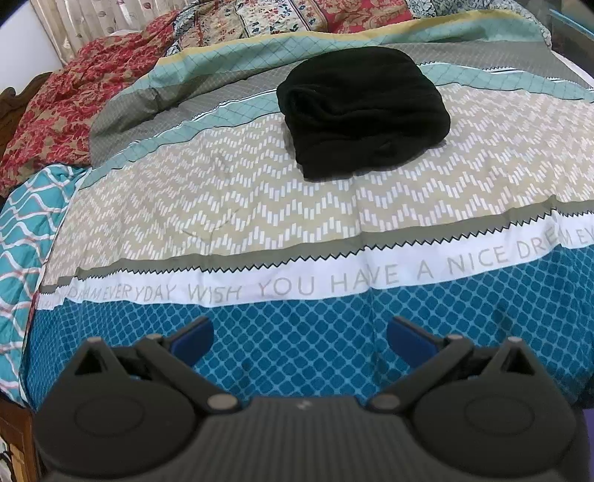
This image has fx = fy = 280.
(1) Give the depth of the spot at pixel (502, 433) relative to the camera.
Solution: Estimated at 3.9cm.
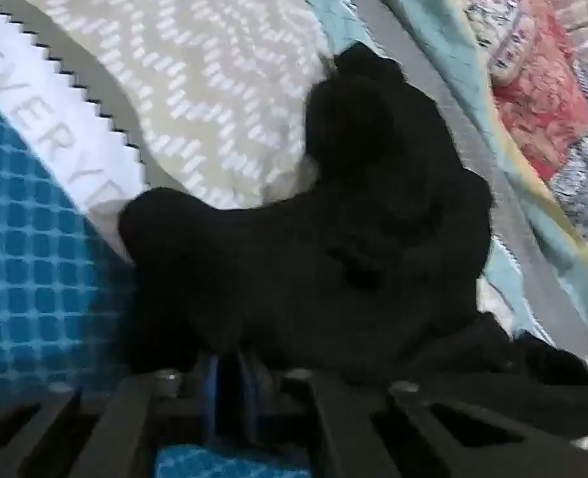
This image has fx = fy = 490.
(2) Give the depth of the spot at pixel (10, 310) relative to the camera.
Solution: Estimated at 14.8cm.
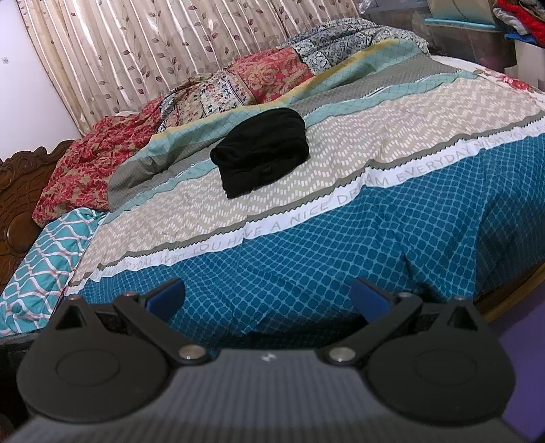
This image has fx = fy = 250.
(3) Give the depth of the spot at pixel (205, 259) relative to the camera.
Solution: Estimated at 38.7cm.
